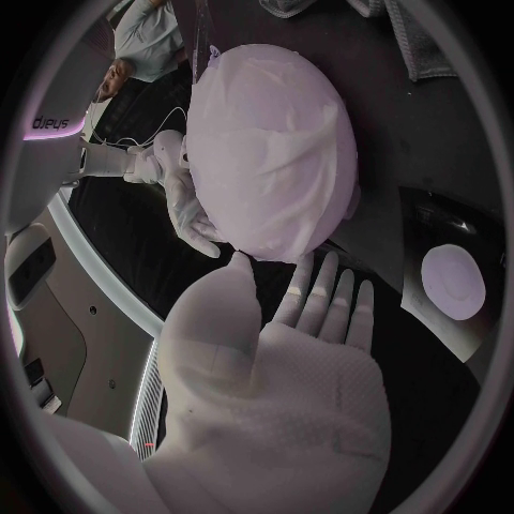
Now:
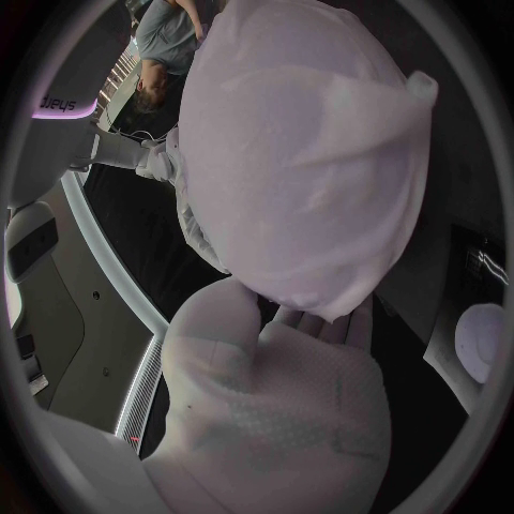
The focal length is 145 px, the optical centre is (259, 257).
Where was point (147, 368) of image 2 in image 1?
[151, 374]
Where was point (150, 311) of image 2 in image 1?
[147, 315]
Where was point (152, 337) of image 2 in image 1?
[153, 341]
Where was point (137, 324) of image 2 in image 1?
[136, 331]
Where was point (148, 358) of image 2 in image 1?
[151, 362]
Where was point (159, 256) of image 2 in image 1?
[150, 259]
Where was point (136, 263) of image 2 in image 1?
[129, 271]
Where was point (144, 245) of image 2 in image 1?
[134, 251]
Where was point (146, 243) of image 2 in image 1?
[136, 249]
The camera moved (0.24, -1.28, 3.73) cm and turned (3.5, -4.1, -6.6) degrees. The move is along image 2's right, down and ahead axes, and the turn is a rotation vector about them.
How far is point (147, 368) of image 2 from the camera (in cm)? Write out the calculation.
Same point in image 1: (151, 374)
Lens distortion: too large to triangulate
Estimated depth ≈ 84.6 cm
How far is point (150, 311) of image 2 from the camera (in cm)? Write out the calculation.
Same point in image 1: (147, 315)
Lens distortion: too large to triangulate
Estimated depth ≈ 115.7 cm
